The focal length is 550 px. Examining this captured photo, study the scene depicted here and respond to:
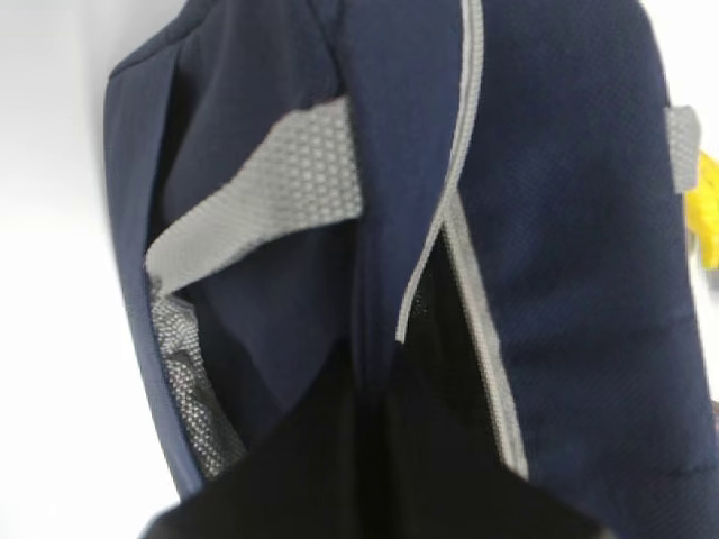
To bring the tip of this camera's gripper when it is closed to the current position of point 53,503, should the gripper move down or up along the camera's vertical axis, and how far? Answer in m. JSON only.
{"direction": "down", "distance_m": 0.092}

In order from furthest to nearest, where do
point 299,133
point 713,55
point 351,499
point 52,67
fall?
point 713,55
point 52,67
point 299,133
point 351,499

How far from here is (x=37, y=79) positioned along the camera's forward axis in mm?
263

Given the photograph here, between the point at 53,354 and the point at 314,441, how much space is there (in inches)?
9.47

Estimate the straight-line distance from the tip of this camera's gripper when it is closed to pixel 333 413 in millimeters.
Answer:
36

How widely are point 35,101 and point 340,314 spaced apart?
0.749 ft

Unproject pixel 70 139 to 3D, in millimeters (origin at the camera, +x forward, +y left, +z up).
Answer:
(269, 139, 54)

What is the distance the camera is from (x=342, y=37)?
0.310 ft

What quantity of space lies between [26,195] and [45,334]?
0.066 meters

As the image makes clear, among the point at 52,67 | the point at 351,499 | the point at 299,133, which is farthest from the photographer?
the point at 52,67

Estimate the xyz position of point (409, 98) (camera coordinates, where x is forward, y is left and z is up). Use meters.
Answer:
(0.095, -0.009, 0.026)

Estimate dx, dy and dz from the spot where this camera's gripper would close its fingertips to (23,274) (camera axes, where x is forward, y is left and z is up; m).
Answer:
(0.144, 0.161, 0.021)

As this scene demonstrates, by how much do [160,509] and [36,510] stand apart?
0.188 feet

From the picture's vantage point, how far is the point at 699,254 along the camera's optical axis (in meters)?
0.391

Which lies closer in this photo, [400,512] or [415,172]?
[400,512]

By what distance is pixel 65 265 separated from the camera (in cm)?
27.0

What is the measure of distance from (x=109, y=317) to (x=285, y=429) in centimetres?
22.8

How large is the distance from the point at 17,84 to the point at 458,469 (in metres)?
0.277

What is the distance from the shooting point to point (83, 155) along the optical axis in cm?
27.1

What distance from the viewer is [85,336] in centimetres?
27.4

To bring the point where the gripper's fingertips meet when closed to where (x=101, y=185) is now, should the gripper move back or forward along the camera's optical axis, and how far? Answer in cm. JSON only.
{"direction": "forward", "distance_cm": 15.4}

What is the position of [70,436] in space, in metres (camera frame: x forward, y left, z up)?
(0.274, 0.142, -0.091)

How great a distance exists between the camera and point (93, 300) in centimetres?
27.5

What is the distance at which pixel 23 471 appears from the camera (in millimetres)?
267

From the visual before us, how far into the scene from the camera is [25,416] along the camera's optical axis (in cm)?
26.7

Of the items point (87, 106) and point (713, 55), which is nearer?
point (87, 106)

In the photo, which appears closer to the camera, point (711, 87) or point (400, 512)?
point (400, 512)
